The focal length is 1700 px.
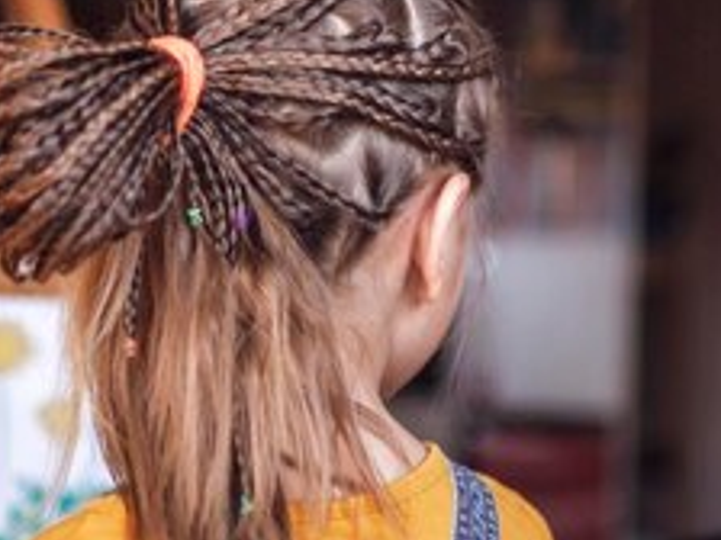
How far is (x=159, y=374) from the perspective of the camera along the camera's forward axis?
0.86 meters

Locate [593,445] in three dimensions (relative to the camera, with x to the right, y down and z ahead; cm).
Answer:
(56, 42, 404)

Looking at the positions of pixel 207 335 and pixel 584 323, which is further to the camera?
pixel 584 323

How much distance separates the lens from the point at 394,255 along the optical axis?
898mm

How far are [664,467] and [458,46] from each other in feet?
17.4

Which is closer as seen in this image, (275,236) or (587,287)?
(275,236)

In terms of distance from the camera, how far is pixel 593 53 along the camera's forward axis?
4184 mm

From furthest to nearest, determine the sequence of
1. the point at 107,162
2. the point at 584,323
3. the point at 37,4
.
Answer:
the point at 584,323 > the point at 37,4 > the point at 107,162

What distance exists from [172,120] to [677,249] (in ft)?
17.7

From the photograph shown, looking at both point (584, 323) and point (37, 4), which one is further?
point (584, 323)

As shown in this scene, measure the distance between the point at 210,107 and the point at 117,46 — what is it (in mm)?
52

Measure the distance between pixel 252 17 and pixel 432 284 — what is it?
0.58ft

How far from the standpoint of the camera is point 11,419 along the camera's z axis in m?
1.37

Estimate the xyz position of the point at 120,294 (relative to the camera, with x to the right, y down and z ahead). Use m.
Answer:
(-0.12, 0.01, 0.87)

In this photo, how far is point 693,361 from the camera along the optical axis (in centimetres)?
610

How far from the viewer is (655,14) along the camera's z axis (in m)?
6.15

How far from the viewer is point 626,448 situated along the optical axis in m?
4.25

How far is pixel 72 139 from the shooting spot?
800mm

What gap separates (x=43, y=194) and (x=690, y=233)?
17.9 ft

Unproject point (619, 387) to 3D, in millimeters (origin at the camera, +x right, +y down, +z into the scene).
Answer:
(645, 292, 4207)

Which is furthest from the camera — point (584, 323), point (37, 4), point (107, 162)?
point (584, 323)

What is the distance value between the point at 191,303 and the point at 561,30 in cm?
348

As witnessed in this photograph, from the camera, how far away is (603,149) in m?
4.28
